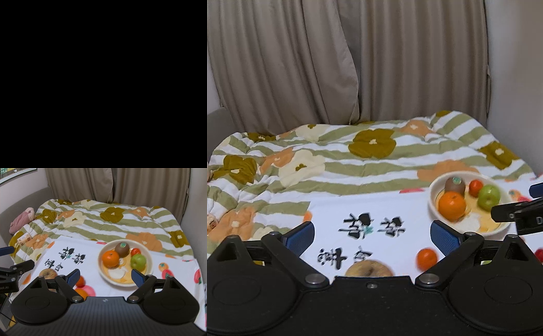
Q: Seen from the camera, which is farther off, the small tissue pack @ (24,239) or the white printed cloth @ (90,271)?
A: the small tissue pack
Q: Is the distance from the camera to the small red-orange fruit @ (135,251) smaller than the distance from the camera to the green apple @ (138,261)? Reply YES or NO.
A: NO
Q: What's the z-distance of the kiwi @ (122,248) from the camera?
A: approx. 33.6 cm
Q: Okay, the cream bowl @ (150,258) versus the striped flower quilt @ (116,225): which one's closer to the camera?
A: the cream bowl
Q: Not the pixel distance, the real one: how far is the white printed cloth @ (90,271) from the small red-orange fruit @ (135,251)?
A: approx. 17.1 cm
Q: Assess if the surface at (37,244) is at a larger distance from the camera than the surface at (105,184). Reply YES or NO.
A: NO
